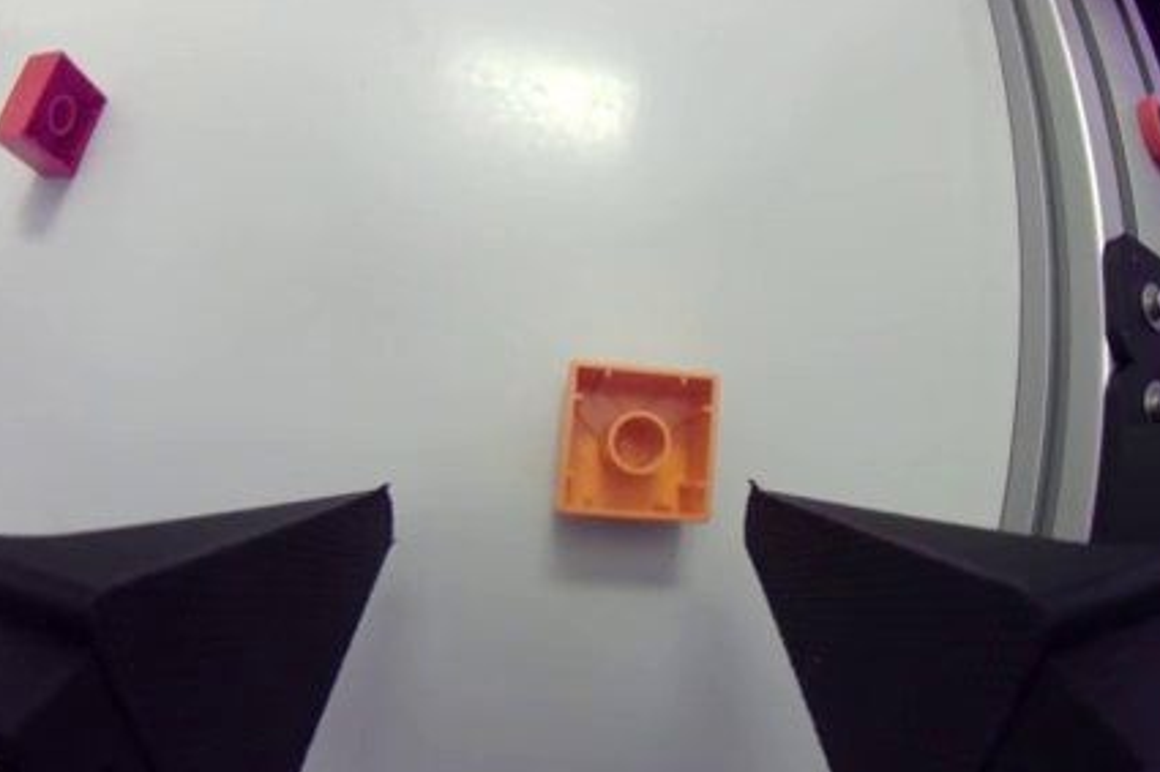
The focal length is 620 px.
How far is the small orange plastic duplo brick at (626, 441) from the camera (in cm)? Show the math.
True size ≈ 3.3 cm
Opposite edges: (564, 436), (713, 450)
Apparent size = √((713 - 564)² + (450 - 436)²) = 150 px
Depth = focal length · true size / apparent size = 620 · 3.3 / 150 = 13.6 cm
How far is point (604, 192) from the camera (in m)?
0.160
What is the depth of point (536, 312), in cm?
15.3
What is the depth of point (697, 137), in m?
0.166
